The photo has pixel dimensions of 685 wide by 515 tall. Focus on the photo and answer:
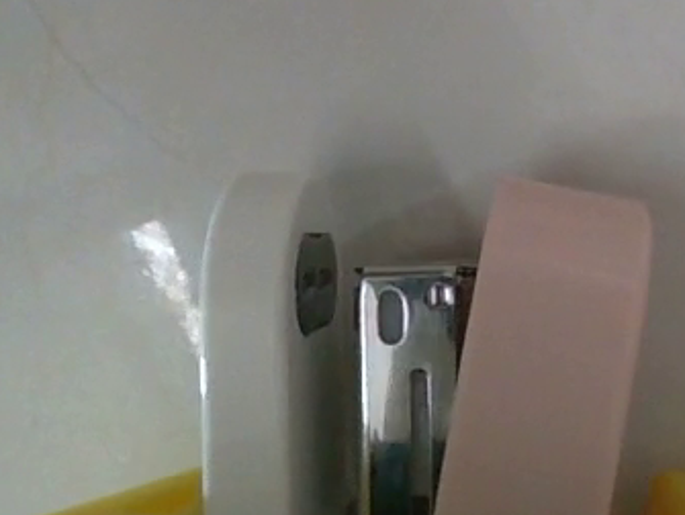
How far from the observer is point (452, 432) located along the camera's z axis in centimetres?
7.3

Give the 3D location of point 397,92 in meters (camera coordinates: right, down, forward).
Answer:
(0.007, -0.019, 0.094)

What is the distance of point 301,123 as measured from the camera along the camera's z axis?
3.85 inches

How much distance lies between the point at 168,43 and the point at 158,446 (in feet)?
0.165

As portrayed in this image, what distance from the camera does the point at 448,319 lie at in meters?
0.077

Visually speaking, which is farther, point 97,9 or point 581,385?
point 97,9

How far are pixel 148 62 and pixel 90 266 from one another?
0.088 ft

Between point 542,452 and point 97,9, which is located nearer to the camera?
point 542,452

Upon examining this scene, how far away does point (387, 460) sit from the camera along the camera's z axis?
8.0cm

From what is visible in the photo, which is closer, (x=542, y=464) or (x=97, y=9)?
(x=542, y=464)

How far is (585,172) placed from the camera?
89 mm

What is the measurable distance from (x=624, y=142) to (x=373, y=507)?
0.157 ft

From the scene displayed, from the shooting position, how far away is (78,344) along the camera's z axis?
0.352 ft

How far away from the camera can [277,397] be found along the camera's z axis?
0.075 metres

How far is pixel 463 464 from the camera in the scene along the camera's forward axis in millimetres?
72

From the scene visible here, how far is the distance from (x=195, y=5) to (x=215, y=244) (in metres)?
0.038

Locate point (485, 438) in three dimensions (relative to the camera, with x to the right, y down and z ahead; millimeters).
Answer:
(13, 16, 72)

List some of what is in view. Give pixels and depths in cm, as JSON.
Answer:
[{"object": "pink-and-white stapler", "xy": [412, 440], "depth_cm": 7.9}]
